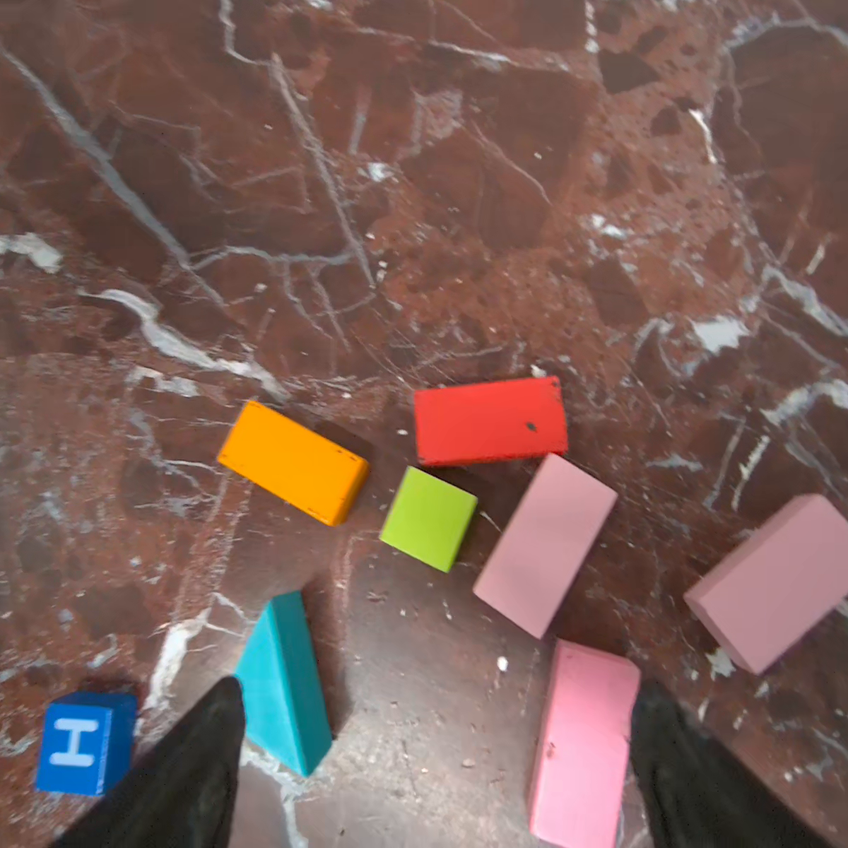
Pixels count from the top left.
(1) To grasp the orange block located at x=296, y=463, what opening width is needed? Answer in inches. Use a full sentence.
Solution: To grasp the orange block located at x=296, y=463, the gripper must open about 1.1 inches.
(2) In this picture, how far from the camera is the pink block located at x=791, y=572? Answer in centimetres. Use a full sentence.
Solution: The estimated depth of the pink block located at x=791, y=572 from the camera is 17.3 centimetres.
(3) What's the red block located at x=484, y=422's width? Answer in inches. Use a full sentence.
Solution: To fit around the red block located at x=484, y=422, the fingers should spread 1.2 inches.
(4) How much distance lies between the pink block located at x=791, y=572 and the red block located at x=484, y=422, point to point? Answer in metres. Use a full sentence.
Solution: The distance from the pink block located at x=791, y=572 to the red block located at x=484, y=422 is 0.122 metres.
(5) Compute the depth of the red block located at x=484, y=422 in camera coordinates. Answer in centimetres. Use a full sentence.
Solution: Along the camera's viewing axis, the red block located at x=484, y=422 is 19.5 centimetres out.
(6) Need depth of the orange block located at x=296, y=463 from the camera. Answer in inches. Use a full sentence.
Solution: The depth of the orange block located at x=296, y=463 is 7.9 inches.
